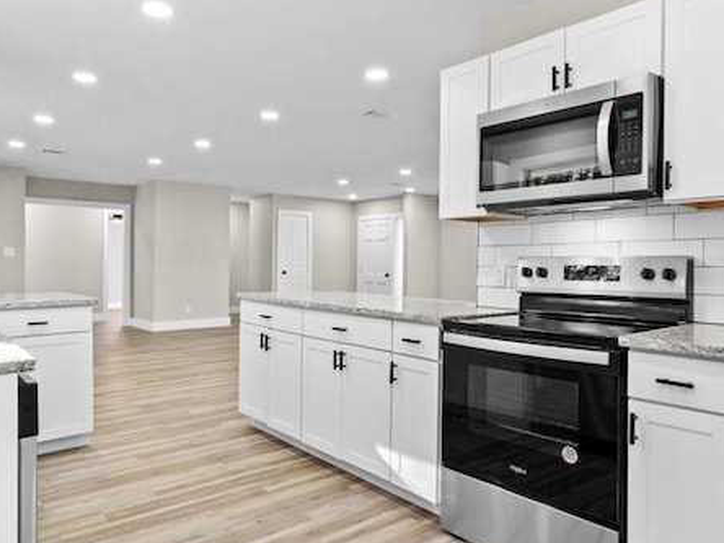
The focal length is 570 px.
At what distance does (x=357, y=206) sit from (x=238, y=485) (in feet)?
31.7

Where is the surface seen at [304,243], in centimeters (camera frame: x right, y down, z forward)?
(-115, -55, 1128)

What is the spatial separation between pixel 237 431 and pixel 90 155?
15.8 feet

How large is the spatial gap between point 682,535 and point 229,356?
18.1 ft

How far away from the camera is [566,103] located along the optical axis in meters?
2.32

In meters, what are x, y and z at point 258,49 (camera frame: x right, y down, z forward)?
(-0.67, -1.42, 3.65)

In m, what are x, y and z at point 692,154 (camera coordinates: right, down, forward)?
(1.17, -0.42, 2.07)

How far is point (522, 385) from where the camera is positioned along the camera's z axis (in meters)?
2.12

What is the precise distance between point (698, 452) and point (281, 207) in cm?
964

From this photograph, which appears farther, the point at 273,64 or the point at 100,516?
the point at 273,64

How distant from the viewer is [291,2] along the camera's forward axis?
3002 millimetres

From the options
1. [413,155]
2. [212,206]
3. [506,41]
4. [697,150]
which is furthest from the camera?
[212,206]

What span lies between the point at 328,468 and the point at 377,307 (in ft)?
3.26

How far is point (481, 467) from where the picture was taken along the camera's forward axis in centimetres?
227

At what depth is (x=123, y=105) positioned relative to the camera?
4.86m

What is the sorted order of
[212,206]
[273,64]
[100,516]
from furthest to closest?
[212,206]
[273,64]
[100,516]

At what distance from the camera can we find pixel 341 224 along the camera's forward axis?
39.6 feet

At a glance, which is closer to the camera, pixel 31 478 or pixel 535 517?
pixel 31 478

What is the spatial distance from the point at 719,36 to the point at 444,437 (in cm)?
180

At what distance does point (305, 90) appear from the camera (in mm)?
4487

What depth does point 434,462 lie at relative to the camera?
2486 millimetres

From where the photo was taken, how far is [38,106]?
4.91 m

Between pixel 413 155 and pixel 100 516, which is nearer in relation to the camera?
pixel 100 516
